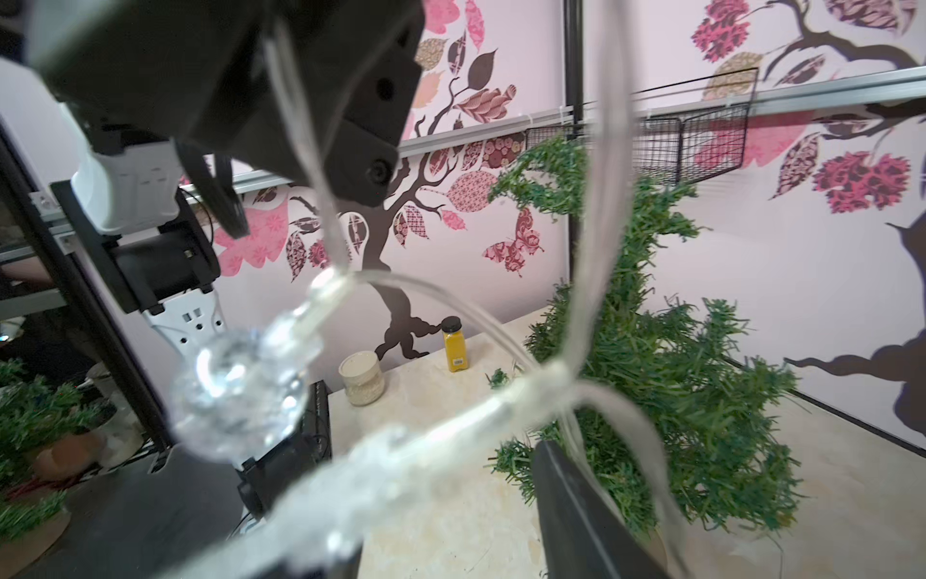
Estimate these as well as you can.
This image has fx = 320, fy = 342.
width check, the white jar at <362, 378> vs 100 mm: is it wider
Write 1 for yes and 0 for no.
0
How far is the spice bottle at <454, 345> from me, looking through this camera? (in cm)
Roughly 68.5 cm
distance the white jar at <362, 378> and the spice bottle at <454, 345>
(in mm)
Roughly 193 mm
